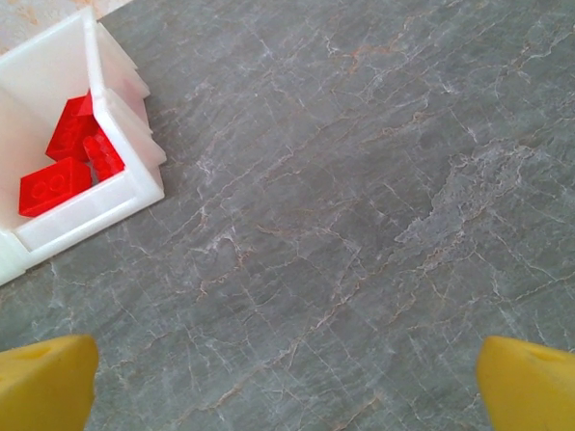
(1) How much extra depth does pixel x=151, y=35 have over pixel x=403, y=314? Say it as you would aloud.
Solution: eight inches
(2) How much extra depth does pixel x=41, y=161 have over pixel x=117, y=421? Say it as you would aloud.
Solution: four inches
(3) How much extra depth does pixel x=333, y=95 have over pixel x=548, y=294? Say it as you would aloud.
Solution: four inches
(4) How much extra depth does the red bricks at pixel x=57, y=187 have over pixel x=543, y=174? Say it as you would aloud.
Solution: three inches
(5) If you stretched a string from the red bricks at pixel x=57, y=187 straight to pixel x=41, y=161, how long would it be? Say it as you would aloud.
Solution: three inches
